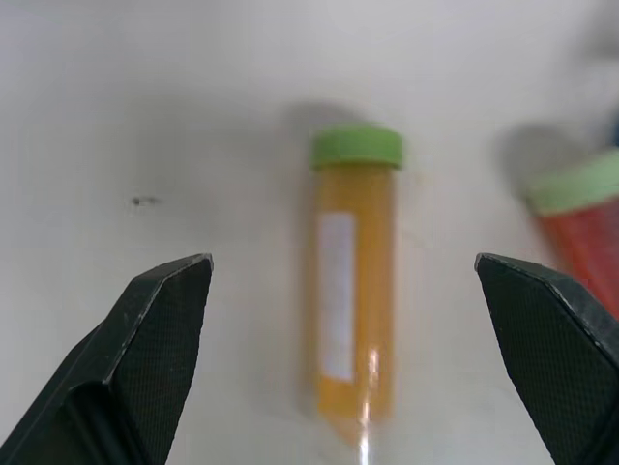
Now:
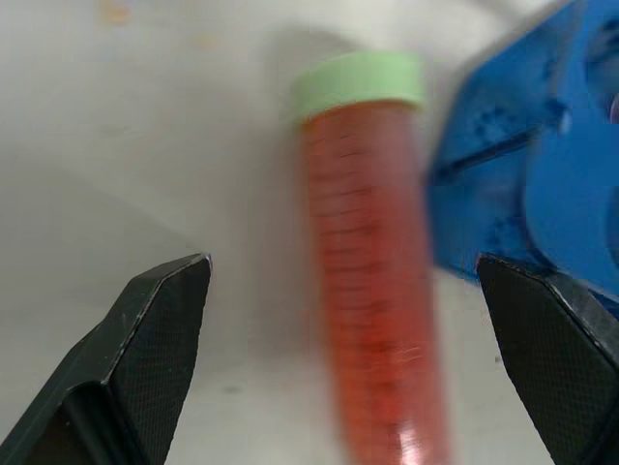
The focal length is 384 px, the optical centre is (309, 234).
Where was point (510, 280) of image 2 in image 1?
on the gripper
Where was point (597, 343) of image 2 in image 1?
on the gripper
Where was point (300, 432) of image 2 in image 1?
hidden
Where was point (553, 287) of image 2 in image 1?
on the gripper
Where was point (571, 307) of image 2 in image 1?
on the gripper
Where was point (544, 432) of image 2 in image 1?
on the gripper
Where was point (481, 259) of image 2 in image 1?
on the gripper
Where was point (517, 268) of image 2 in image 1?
on the gripper
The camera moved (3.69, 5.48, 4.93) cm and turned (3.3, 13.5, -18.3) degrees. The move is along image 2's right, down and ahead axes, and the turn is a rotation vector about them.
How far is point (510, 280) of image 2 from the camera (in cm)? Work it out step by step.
Same point in image 1: it moves with the camera, so can't triangulate
Depth by eye ≈ 8.3 cm
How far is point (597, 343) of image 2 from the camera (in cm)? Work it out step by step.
Same point in image 1: it moves with the camera, so can't triangulate
Depth by eye ≈ 6.0 cm
